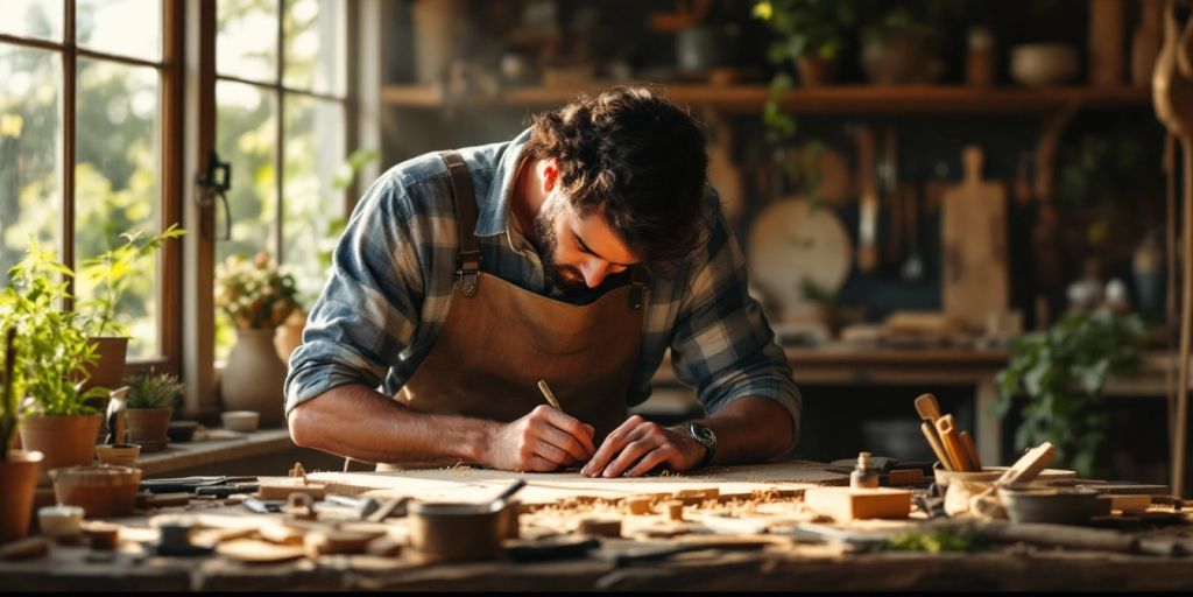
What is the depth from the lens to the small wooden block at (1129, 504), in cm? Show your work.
Edge pixels: (1109, 504), (1151, 503)
Actual size across the view ≈ 7.0 cm
Size in the image = √((1151 - 1109)² + (504 - 503)²) = 42 px
Focal length ≈ 1490 px
Distance from the camera = focal length · actual size / size in the image = 1490 · 7.0 / 42 = 248.3 cm
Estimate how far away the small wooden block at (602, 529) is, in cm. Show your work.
Edge pixels: (577, 526), (622, 529)
Actual size across the view ≈ 6.4 cm
Size in the image = √((622 - 577)² + (529 - 526)²) = 45 px
Distance from the camera = focal length · actual size / size in the image = 1490 · 6.4 / 45 = 211.9 cm
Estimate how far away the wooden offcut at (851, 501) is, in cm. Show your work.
Edge pixels: (804, 502), (912, 505)
Actual size across the view ≈ 17.0 cm
Size in the image = √((912 - 804)² + (505 - 502)²) = 108 px
Distance from the camera = focal length · actual size / size in the image = 1490 · 17.0 / 108 = 234.5 cm
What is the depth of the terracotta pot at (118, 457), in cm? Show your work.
Edge pixels: (95, 455), (140, 455)
Actual size across the view ≈ 7.8 cm
Size in the image = 140 - 95 = 45 px
Distance from the camera = focal length · actual size / size in the image = 1490 · 7.8 / 45 = 258.3 cm
